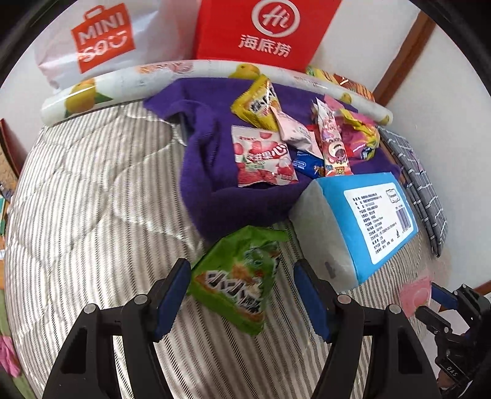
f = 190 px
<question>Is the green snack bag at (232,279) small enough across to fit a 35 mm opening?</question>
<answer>no</answer>
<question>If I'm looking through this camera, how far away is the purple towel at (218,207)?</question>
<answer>Approximately 129 mm.</answer>
